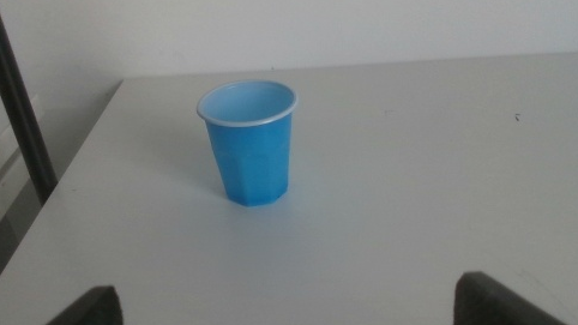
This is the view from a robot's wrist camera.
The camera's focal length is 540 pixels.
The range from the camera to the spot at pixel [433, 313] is 12 inches.
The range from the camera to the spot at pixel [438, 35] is 25 inches.
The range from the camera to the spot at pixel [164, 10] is 24 inches.
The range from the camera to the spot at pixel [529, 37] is 25 inches.
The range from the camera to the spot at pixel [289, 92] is 16 inches.
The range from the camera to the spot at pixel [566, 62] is 24 inches.
